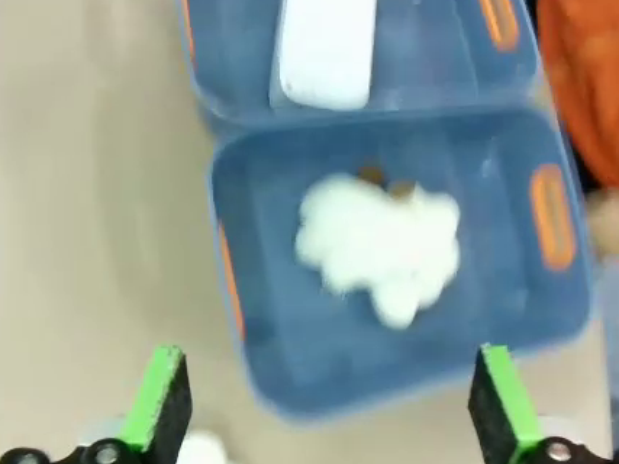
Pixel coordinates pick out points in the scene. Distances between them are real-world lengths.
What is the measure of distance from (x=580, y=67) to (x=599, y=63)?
31mm

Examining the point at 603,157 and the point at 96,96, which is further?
the point at 603,157

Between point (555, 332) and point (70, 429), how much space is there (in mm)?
396

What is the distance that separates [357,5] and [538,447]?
36.9 centimetres

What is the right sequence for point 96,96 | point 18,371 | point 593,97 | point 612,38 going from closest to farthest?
1. point 18,371
2. point 96,96
3. point 612,38
4. point 593,97

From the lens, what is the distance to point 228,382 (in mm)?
397

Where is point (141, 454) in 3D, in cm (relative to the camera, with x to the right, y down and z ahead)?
(-3.4, 4.6, 9.7)

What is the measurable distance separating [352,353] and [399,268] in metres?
0.08

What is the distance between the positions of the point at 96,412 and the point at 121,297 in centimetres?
9.4

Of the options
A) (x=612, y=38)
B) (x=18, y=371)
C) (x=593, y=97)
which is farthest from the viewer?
(x=593, y=97)

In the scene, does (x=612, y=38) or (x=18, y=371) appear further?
(x=612, y=38)

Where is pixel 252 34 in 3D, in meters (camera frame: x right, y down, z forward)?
(-0.048, -0.169, 0.426)

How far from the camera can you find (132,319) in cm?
38.6

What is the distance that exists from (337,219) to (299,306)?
8.5 centimetres

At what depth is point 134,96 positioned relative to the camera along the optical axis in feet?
1.33

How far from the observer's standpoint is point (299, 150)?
1.314ft

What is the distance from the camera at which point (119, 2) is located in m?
0.41

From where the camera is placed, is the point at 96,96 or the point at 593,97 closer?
the point at 96,96

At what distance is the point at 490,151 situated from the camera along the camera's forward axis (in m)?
0.46

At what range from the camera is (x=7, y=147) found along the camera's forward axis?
0.38m

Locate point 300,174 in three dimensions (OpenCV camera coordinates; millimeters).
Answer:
(-7, -46, 424)

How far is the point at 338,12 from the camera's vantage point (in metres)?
0.38

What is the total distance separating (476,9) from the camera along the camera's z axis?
44.7 cm
